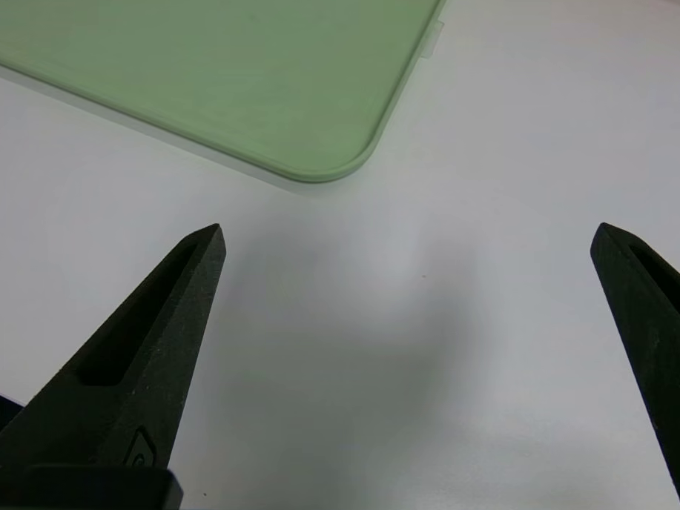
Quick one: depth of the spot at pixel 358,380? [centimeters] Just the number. 21.4
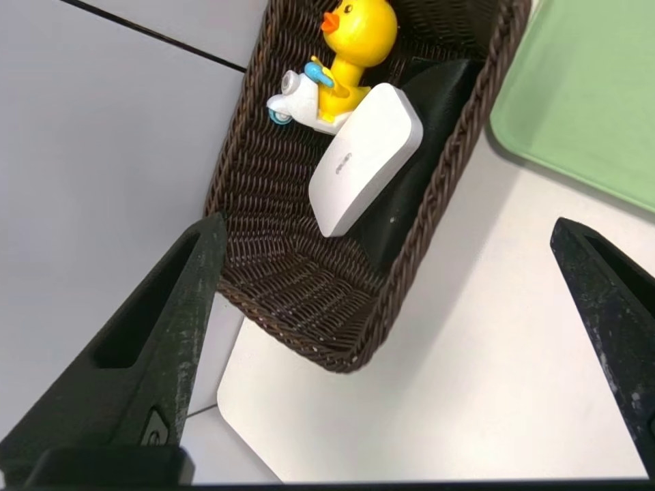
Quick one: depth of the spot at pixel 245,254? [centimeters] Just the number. 42.2
